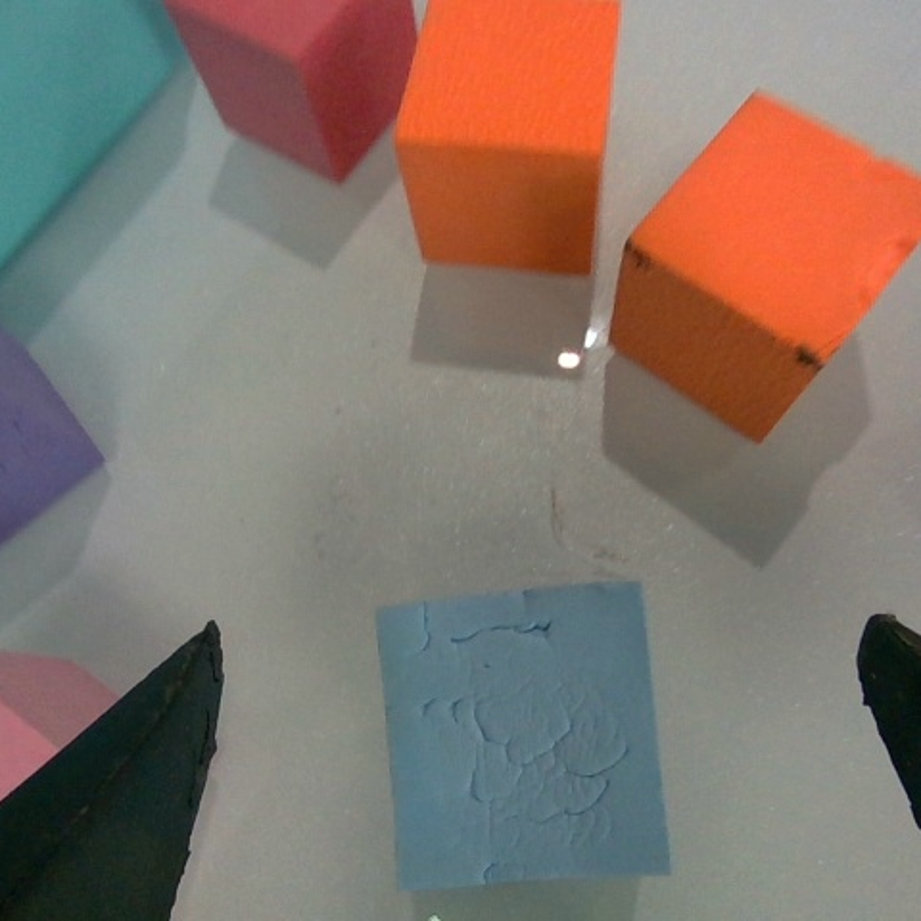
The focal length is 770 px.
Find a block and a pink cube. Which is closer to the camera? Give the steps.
Block: at (762, 258), depth ≈ 18.6 cm
Pink cube: at (302, 75), depth ≈ 23.5 cm
Comparison: 18.6 < 23.5
Answer: block
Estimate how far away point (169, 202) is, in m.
0.293
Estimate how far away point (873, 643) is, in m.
0.097
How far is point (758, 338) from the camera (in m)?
0.187
